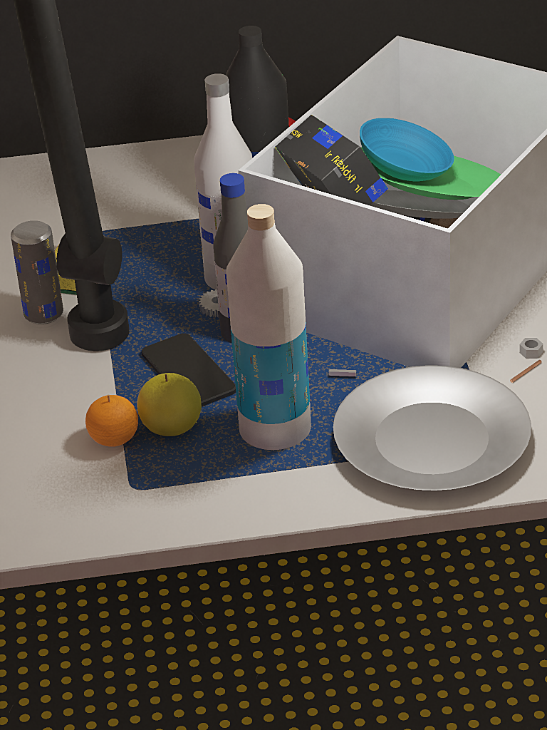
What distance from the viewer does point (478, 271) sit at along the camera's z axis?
2.346 meters

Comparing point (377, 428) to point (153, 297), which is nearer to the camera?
point (377, 428)

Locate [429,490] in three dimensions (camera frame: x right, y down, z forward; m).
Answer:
(0.179, 0.143, 2.174)

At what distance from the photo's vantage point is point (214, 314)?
2500 millimetres

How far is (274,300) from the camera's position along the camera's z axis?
7.053 feet

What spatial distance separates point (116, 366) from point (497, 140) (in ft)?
2.072

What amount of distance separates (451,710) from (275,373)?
832 millimetres

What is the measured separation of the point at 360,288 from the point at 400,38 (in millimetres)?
447

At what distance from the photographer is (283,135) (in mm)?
2437

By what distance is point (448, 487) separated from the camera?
217.5 cm

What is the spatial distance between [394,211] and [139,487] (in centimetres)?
49.2

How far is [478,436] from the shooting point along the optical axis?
227.4 cm

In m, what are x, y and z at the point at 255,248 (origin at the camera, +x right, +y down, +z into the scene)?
(-0.020, -0.131, 2.134)

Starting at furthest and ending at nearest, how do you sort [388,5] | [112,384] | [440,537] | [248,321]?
1. [440,537]
2. [388,5]
3. [112,384]
4. [248,321]

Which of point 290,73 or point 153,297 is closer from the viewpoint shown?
point 153,297

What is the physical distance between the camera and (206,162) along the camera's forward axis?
2438mm

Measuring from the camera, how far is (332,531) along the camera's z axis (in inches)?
85.40
